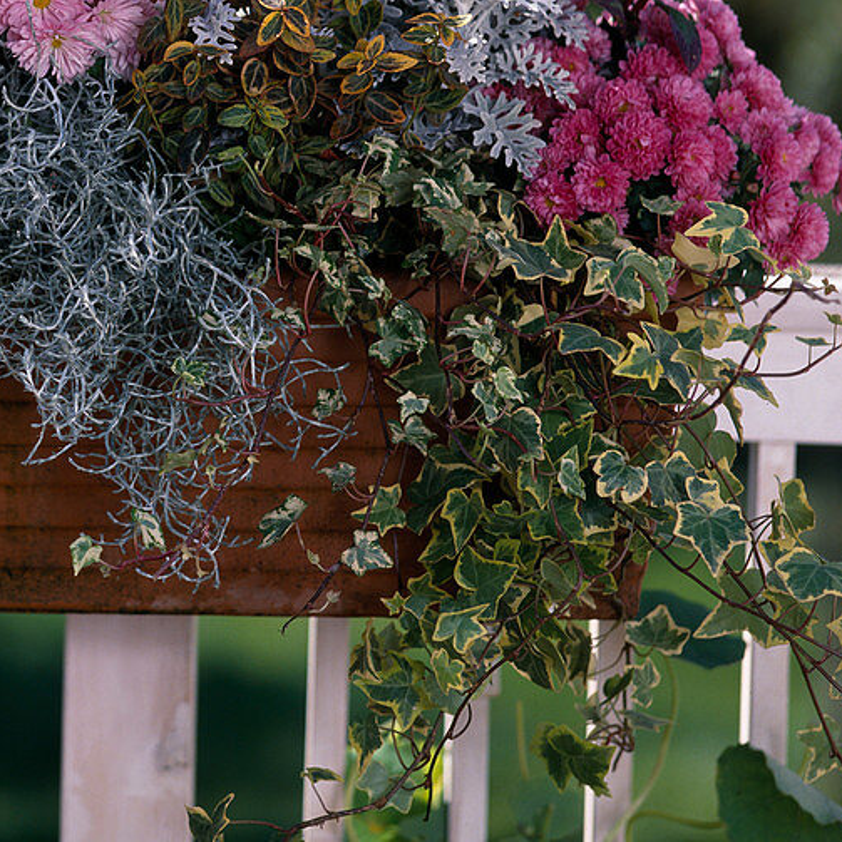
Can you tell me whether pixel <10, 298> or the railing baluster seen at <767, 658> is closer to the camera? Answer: pixel <10, 298>
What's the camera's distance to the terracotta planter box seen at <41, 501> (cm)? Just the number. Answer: 130.6
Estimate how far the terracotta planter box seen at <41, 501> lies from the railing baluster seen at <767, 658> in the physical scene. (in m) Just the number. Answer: 0.480
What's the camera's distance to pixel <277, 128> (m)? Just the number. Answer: 1.256
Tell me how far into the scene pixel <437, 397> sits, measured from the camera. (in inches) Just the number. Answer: 50.3
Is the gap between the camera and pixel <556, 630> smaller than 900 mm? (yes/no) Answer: No
